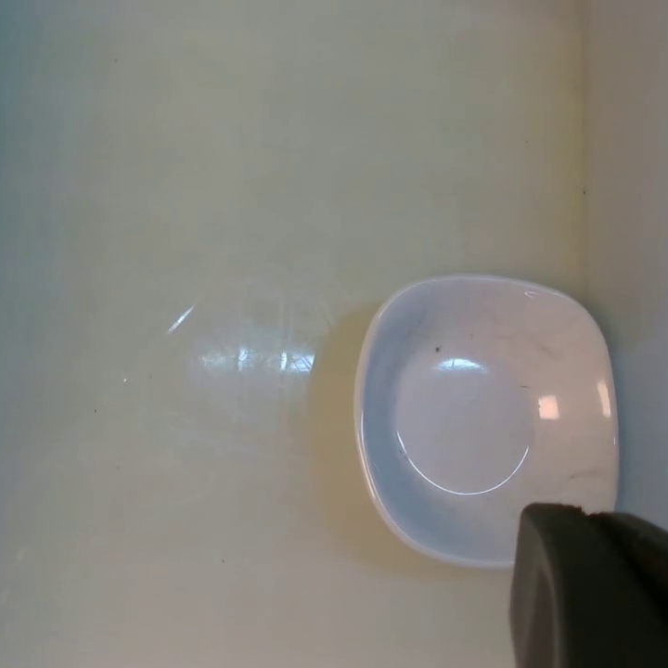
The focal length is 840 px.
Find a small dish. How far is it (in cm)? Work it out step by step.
Location: (483, 383)
Edge pixels: (486, 276), (486, 567)
Apparent size = 567 − 276 = 291 px
Physical size ≈ 13.3 cm
Depth = focal length × physical size / apparent size = 840 × 13.3 / 291 = 38.4 cm
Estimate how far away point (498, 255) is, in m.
0.41
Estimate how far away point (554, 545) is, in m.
0.10
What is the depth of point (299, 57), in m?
0.39
